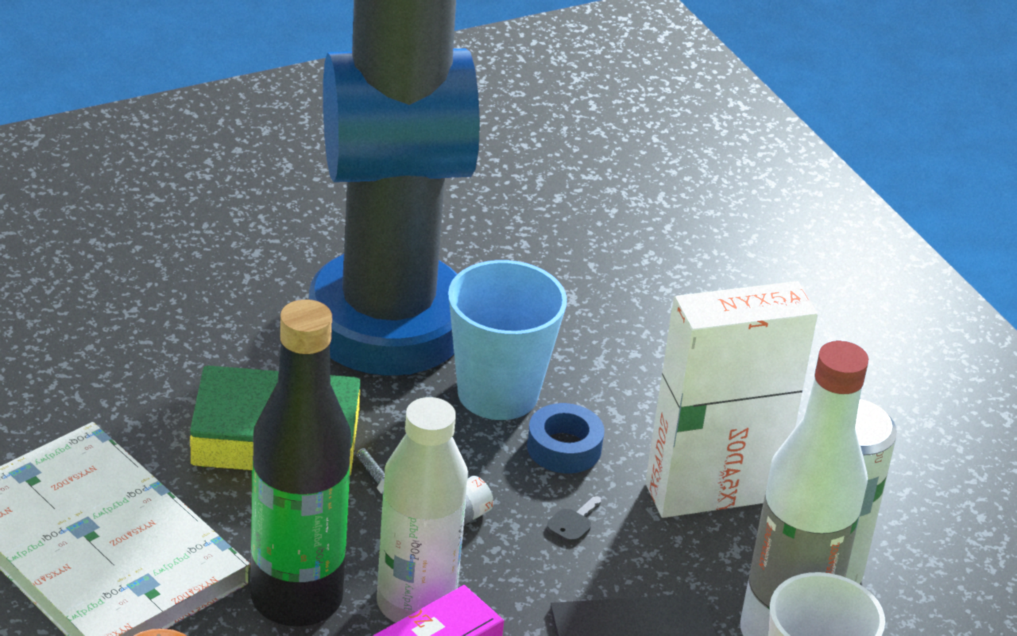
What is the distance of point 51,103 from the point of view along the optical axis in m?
3.475

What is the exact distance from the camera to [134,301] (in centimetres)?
179.9

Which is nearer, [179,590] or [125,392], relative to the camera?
[179,590]

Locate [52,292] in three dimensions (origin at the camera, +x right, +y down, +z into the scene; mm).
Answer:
(-338, -19, 1800)

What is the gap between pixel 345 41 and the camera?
3.664 metres

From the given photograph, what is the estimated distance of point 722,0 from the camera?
151.37 inches

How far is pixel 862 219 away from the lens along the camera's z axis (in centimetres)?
195.3

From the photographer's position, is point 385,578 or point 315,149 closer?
point 385,578

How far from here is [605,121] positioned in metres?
2.035

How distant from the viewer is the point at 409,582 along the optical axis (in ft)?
5.046

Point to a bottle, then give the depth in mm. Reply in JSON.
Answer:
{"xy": [422, 513], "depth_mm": 1500}

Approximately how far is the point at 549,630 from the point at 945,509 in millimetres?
310

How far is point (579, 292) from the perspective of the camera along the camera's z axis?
185.0 cm

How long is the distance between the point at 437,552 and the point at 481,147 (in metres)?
0.549

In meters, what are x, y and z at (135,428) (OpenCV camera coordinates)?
(-0.259, 0.077, 1.691)

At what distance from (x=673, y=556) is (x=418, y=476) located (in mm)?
228

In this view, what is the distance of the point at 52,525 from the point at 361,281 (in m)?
0.294
